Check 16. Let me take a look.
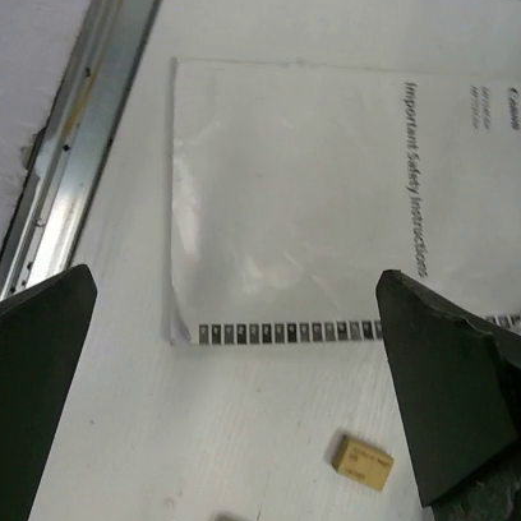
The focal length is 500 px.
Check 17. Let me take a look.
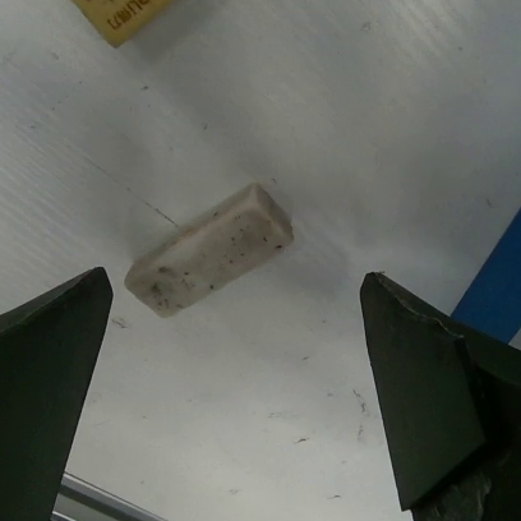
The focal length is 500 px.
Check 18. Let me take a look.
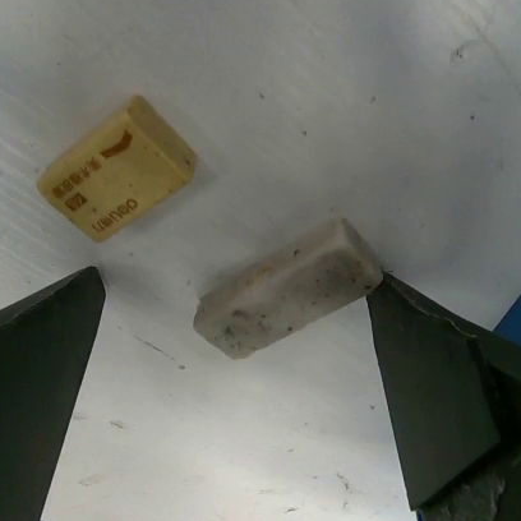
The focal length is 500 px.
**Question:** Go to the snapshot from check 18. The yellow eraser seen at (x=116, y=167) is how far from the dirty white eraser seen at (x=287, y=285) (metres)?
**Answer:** Around 0.055 m.

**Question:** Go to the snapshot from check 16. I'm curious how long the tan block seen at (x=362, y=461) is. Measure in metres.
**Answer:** 0.036 m, roughly.

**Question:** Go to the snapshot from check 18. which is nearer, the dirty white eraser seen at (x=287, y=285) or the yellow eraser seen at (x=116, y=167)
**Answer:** The yellow eraser is closer.

